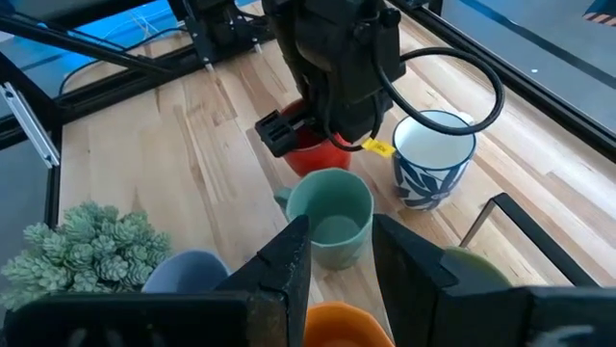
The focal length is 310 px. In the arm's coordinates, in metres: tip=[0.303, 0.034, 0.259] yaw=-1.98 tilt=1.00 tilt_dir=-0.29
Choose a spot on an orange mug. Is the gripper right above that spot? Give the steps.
Orange mug: at (341, 326)
Spot straight below the gripper: (363, 312)
Gap right in the image ≈ -0.020 m
Gap up in the image ≈ -0.002 m
Image right, in the arm's axes = (cos(yaw), sin(yaw)) = (cos(-1.98), sin(-1.98)) = (-0.398, -0.917)
Image up, in the arm's axes = (-sin(yaw), cos(yaw)) = (0.917, -0.398)
Move = gap right * image right + gap up * image up = -0.020 * (-0.398, -0.917) + (-0.002) * (0.917, -0.398) = (0.006, 0.019) m
Goal = tip + move = (0.303, 0.034) + (0.006, 0.019) = (0.309, 0.053) m
Length of the move = sqrt(0.006^2 + 0.019^2) = 0.01992 m
Lined up (within 0.02 m)? 0.01992 < 0.02, so yes
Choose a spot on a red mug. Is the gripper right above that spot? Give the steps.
Red mug: at (318, 155)
Spot straight below the gripper: (363, 312)
Gap right in the image ≈ -0.039 m
Gap up in the image ≈ 0.178 m
Image right, in the arm's axes = (cos(yaw), sin(yaw)) = (cos(-1.98), sin(-1.98)) = (-0.398, -0.917)
Image up, in the arm's axes = (-sin(yaw), cos(yaw)) = (0.917, -0.398)
Move = gap right * image right + gap up * image up = -0.039 * (-0.398, -0.917) + 0.178 * (0.917, -0.398) = (0.179, -0.035) m
Goal = tip + move = (0.303, 0.034) + (0.179, -0.035) = (0.482, -0.001) m
Length of the move = sqrt(0.179^2 + (-0.035)^2) = 0.182 m
Lined up (within 0.02 m)? 0.182 >= 0.02, so no
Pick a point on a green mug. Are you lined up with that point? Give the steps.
Green mug: at (330, 197)
Spot straight below the gripper: (363, 312)
Gap right in the image ≈ -0.031 m
Gap up in the image ≈ 0.147 m
Image right, in the arm's axes = (cos(yaw), sin(yaw)) = (cos(-1.98), sin(-1.98)) = (-0.398, -0.917)
Image up, in the arm's axes = (-sin(yaw), cos(yaw)) = (0.917, -0.398)
Move = gap right * image right + gap up * image up = -0.031 * (-0.398, -0.917) + 0.147 * (0.917, -0.398) = (0.147, -0.030) m
Goal = tip + move = (0.303, 0.034) + (0.147, -0.030) = (0.450, 0.004) m
Length of the move = sqrt(0.147^2 + (-0.030)^2) = 0.150 m
Lined up (within 0.02 m)? 0.150 >= 0.02, so no
